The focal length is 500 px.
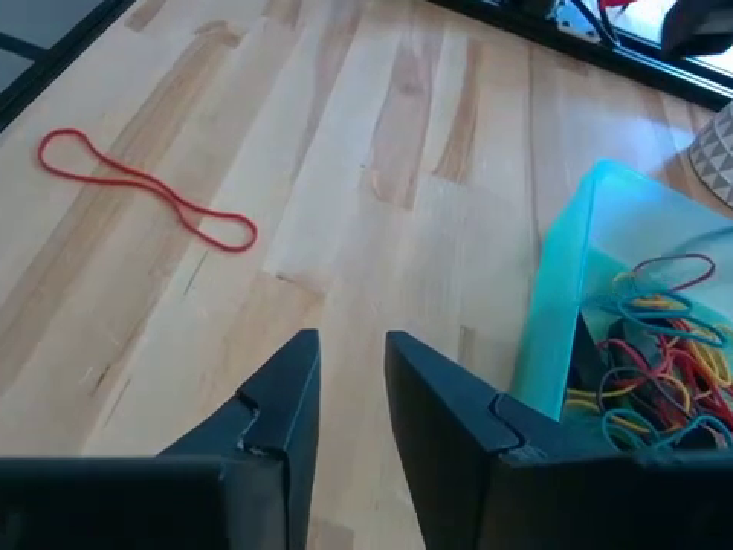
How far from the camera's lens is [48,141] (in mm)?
299

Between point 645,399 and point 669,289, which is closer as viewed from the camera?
point 645,399

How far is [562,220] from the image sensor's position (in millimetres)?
370

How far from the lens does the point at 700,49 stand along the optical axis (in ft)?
0.816

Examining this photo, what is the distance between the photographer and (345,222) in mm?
342

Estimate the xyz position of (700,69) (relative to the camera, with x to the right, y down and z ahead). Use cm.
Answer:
(38.8, -24.1, 61.9)

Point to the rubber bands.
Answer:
(663, 359)

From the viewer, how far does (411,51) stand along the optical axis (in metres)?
0.494

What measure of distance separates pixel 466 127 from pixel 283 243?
0.728ft

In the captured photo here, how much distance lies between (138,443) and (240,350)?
0.225 ft

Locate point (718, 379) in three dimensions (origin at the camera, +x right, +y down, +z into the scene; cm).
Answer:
(21.5, 6.4, 32.7)

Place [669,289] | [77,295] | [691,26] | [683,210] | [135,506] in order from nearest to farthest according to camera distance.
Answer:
1. [135,506]
2. [691,26]
3. [77,295]
4. [683,210]
5. [669,289]

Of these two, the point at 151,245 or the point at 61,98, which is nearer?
the point at 151,245

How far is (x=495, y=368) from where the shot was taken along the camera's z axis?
315 millimetres

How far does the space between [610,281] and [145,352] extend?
330mm

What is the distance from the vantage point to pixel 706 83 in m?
0.605

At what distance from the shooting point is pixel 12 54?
0.329 meters

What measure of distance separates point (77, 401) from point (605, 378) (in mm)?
291
